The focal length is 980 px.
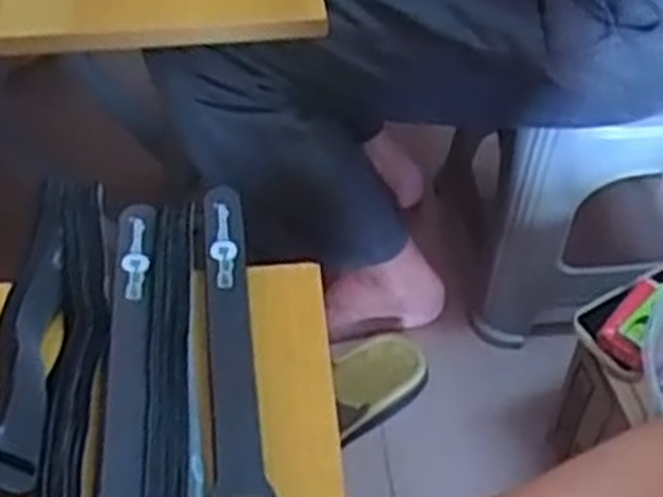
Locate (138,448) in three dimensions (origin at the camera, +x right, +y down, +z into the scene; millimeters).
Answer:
(-80, 84, 415)

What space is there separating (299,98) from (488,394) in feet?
1.305

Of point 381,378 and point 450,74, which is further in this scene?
point 381,378

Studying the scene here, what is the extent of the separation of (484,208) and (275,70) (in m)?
0.529

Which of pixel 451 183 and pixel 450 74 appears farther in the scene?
pixel 451 183

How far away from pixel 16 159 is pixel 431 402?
47.4cm

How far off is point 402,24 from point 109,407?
467 mm

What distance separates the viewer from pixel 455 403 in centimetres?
103.5

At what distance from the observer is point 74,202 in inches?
20.58

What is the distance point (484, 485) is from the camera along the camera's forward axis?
3.271 ft

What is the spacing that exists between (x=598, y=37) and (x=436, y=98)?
0.474 feet

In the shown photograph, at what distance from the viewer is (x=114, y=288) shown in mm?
487

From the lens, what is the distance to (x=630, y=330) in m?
0.848

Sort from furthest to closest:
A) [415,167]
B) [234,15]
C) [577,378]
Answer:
[415,167]
[577,378]
[234,15]

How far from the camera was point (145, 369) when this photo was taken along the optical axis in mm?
445

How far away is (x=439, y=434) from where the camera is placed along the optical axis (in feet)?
3.317

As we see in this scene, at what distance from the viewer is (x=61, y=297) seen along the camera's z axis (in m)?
0.489

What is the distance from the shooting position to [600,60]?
31.83 inches

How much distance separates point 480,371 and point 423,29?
42.8cm

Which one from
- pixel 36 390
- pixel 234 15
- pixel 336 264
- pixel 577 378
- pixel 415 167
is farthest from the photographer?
pixel 415 167

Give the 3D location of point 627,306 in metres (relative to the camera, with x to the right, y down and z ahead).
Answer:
(0.264, 0.052, 0.863)

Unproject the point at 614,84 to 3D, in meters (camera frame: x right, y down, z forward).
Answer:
(0.243, -0.141, 0.836)
